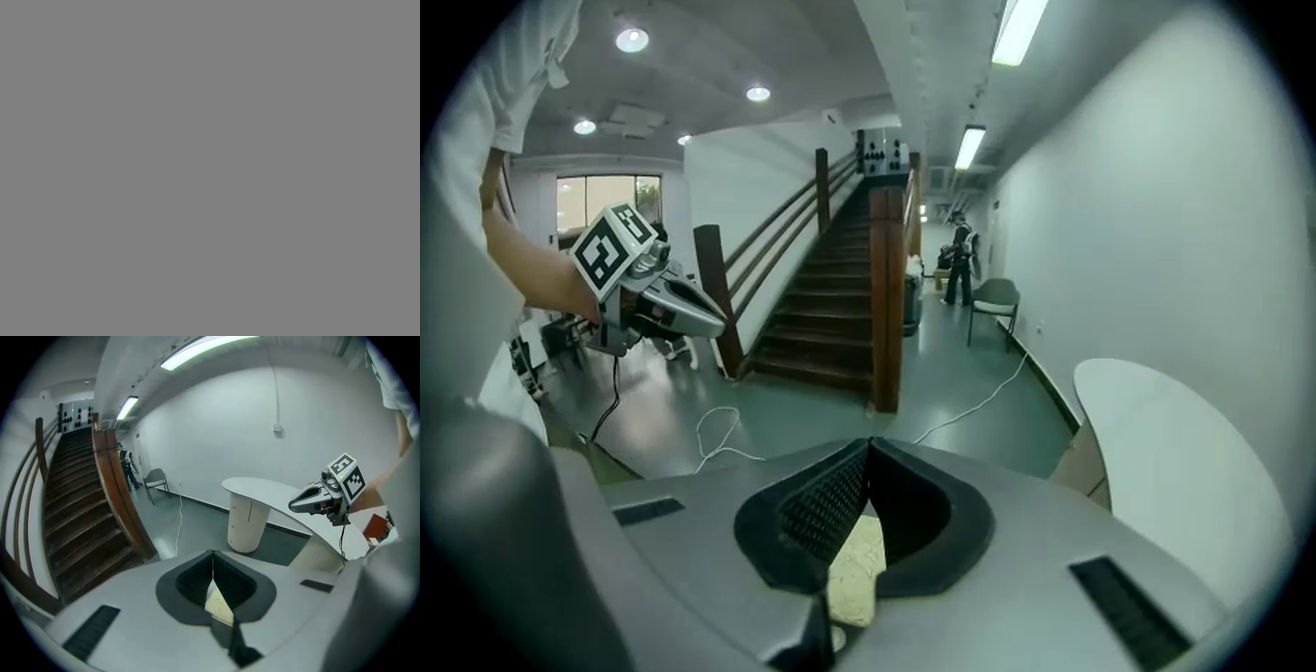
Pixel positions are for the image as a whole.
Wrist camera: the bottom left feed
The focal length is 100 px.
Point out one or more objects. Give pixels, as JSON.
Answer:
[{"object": "thin black cable", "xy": [341, 543]}]

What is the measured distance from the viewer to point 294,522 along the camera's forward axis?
1.102m

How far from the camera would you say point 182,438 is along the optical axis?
148.8 cm

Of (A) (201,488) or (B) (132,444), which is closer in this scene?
(A) (201,488)

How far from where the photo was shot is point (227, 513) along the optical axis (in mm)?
1651

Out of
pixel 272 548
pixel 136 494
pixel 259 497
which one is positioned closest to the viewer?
pixel 259 497

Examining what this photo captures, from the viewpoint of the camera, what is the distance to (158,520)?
151.5 centimetres

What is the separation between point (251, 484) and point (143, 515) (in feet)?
6.095

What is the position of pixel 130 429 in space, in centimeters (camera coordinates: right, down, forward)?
(-274.7, -251.8, 236.0)

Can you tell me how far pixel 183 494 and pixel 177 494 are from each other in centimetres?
18.9

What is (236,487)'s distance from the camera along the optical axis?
750 millimetres

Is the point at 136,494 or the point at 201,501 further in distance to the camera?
the point at 136,494

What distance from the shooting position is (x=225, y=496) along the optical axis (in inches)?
60.93

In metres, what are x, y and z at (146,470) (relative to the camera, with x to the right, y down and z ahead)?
(-1.987, -1.010, 2.660)

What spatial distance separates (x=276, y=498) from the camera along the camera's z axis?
0.555 meters

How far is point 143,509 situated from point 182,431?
1.644 meters

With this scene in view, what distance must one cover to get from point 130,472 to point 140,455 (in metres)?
0.640

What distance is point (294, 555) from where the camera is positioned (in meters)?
0.910
